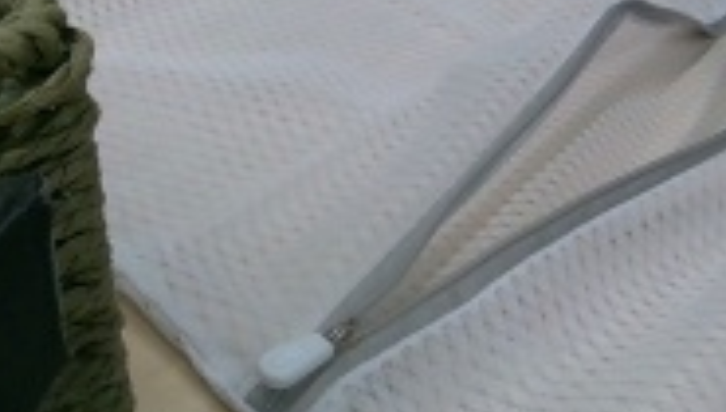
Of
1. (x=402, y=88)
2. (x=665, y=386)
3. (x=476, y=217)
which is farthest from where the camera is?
(x=402, y=88)

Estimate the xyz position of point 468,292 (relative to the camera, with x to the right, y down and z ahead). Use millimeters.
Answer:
(30, 24, 243)

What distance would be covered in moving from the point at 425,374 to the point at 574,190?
0.337 ft

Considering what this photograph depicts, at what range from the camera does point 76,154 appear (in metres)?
0.126

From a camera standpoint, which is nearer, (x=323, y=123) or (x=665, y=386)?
(x=665, y=386)

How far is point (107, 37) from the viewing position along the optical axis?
0.329 m

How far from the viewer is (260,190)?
27.1 centimetres

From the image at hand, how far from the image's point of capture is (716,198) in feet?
0.947

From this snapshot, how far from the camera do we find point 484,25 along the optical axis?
0.373 meters

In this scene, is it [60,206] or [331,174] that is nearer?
[60,206]

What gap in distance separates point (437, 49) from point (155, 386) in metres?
0.197

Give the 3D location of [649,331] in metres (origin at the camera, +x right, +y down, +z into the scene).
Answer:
(0.081, 0.035, 0.245)

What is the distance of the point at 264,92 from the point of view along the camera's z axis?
312 mm

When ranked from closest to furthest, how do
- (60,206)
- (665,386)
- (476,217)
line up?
1. (60,206)
2. (665,386)
3. (476,217)

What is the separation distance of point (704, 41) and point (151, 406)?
292 millimetres

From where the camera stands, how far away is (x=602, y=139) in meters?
0.313

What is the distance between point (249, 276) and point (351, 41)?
14.1 centimetres

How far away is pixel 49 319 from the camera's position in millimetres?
91

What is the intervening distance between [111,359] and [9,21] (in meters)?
0.077

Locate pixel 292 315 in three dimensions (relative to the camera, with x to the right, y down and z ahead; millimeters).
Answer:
(-19, 29, 231)

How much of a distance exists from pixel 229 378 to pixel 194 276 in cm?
3.7

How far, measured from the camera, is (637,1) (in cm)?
39.6

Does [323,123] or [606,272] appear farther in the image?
[323,123]
